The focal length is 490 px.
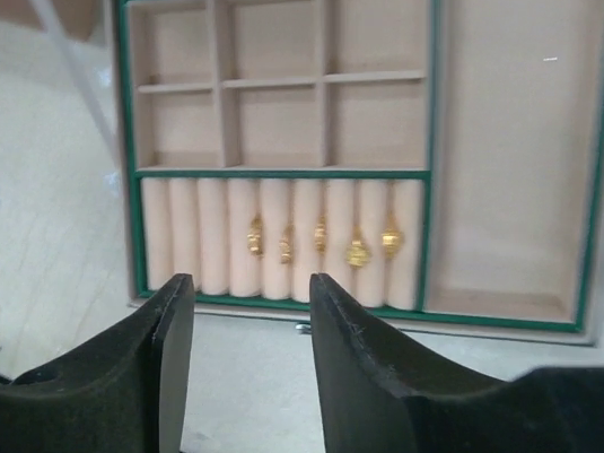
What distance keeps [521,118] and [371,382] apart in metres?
0.192

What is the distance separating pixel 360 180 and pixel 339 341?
143 mm

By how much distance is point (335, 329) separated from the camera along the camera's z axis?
9.9cm

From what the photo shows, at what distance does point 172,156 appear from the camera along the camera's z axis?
260mm

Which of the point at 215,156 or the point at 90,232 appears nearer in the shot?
the point at 215,156

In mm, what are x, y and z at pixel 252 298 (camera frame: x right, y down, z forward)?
(-26, 37, 251)

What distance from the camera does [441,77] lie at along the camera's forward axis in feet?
0.705

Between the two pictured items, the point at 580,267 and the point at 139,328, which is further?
the point at 580,267

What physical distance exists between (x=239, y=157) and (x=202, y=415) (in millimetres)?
192

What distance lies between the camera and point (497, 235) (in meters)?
0.237

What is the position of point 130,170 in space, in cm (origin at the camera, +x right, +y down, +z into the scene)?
(-9.0, -2.9, 24.8)

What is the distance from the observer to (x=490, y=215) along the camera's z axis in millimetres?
236

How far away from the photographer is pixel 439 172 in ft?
0.737

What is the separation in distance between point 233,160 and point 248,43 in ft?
0.190

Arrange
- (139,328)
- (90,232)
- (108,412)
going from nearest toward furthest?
(108,412)
(139,328)
(90,232)

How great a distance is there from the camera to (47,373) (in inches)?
2.77

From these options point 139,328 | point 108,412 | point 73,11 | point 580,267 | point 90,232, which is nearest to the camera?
point 108,412

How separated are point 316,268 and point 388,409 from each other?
18.2 centimetres

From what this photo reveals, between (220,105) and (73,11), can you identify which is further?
(73,11)

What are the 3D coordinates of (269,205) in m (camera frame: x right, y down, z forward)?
(-0.017, -0.010, 0.241)

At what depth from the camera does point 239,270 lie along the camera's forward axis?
0.251 m

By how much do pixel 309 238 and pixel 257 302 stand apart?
4.3 centimetres

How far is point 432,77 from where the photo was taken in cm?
21.3
